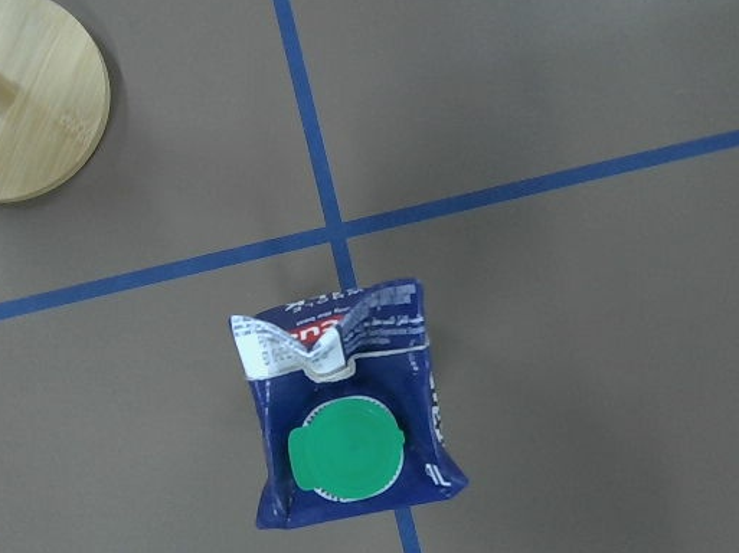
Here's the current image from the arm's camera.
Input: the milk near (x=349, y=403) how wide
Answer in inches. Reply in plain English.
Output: The milk near (x=349, y=403) has a width of 2.2 in.
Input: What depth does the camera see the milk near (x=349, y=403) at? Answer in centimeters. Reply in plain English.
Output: The estimated depth of the milk near (x=349, y=403) from the camera is 20.5 cm.
